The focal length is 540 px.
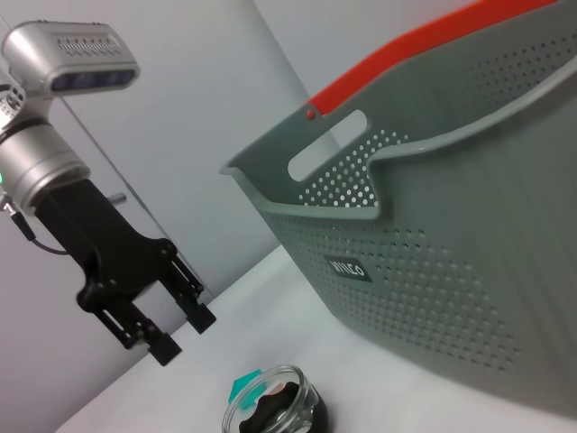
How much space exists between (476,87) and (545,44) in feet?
0.293

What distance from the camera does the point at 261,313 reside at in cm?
68.0

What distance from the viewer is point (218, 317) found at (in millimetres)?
745

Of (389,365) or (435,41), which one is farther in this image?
(435,41)

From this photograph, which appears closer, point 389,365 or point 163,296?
point 389,365

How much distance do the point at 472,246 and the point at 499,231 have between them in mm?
19

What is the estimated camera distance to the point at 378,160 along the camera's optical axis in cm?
26.7

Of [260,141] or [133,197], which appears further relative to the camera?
[133,197]

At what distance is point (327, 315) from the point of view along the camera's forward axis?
0.580 m

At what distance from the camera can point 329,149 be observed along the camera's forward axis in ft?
2.864

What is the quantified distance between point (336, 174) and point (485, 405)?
29.2cm

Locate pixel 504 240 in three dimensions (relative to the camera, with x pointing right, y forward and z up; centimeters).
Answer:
(9.8, 25.5, -1.0)

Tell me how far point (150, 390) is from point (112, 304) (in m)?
0.306

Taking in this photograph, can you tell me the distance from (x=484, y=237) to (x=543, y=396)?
0.393 feet

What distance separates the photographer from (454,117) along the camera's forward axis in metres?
0.581

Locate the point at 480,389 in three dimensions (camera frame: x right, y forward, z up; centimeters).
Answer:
(12.6, 37.0, -11.4)

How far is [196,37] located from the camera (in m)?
0.775

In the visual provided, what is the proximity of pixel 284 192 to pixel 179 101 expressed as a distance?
306mm

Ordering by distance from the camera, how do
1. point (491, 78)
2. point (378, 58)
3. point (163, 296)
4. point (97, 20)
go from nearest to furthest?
point (491, 78) < point (378, 58) < point (97, 20) < point (163, 296)

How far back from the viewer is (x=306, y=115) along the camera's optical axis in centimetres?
56.9

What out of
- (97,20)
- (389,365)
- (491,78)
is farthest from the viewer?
(97,20)

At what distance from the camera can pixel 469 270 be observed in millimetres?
284

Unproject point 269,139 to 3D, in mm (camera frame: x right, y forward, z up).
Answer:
(-25, 550, 81)
